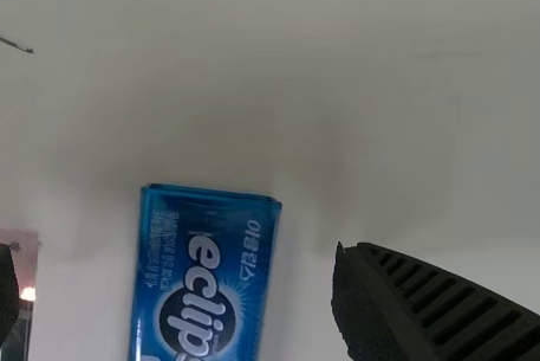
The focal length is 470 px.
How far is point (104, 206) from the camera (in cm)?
14.7
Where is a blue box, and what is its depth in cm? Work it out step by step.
Position in the image: (206, 240)
Opposite edges: (132, 314), (260, 328)
Span in the image = sqrt((260 - 132)^2 + (328 - 314)^2) = 129 px
Actual span: about 3.7 cm
Depth = focal length * actual span / span in the image = 470 * 3.7 / 129 = 13.5 cm
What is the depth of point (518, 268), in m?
0.151
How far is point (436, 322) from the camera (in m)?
0.082
